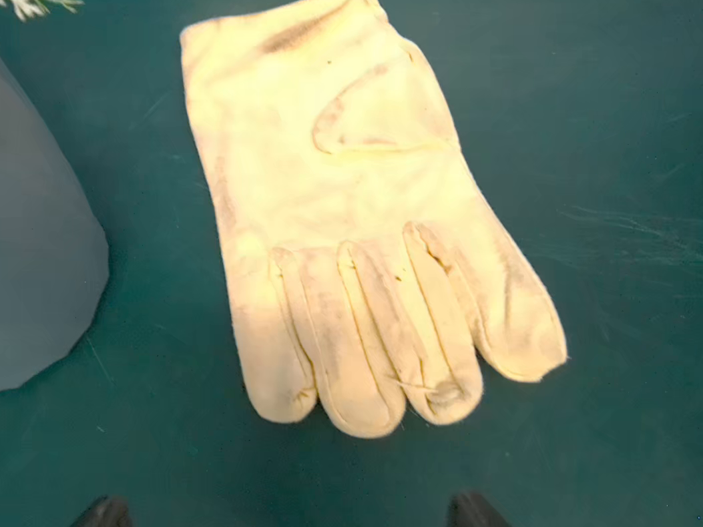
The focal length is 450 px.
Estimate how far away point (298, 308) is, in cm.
19.8
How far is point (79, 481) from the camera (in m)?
0.184
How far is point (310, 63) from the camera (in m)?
0.267
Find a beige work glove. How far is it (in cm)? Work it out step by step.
Location: (376, 268)
Edge pixels: (222, 248), (475, 184)
Size in pixels = √((475 - 222)² + (248 - 184)²) = 261 px
Physical size ≈ 12.7 cm
Depth = focal length · physical size / size in pixels = 450 · 12.7 / 261 = 21.9 cm
